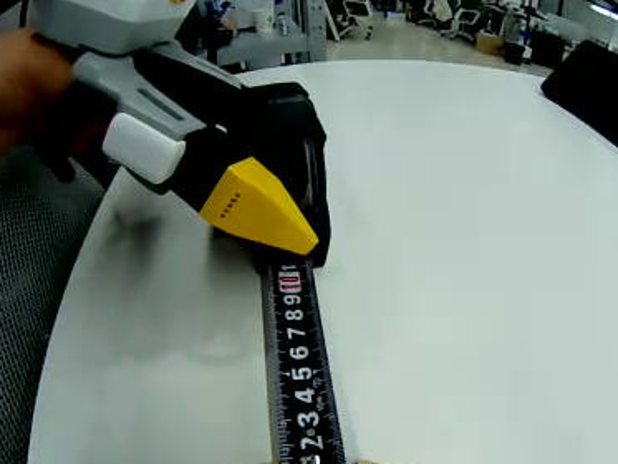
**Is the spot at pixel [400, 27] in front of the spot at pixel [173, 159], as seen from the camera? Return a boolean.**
false

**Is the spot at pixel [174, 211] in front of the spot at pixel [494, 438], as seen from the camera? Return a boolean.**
false

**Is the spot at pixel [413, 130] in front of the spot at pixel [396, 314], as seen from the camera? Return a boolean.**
false

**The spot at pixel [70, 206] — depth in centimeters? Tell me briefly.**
About 24.6 cm from the camera.

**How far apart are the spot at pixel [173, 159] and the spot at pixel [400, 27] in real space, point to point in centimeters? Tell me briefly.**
Just about 507.3 cm.

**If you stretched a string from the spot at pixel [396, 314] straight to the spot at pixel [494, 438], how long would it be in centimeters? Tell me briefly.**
About 7.5 cm apart.

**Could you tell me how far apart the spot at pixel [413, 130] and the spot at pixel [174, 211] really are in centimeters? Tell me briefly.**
About 21.7 cm, straight-line.

